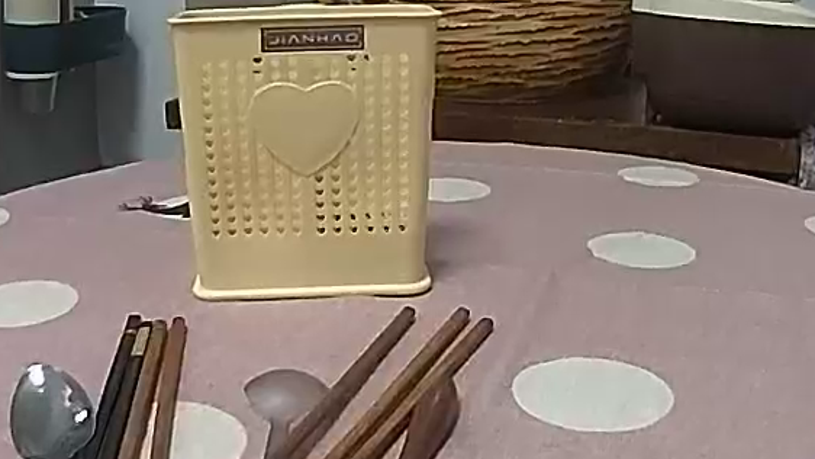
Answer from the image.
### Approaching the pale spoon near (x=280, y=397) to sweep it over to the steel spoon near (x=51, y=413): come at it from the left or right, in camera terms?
right

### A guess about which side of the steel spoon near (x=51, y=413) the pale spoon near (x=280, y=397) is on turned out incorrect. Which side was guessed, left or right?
left

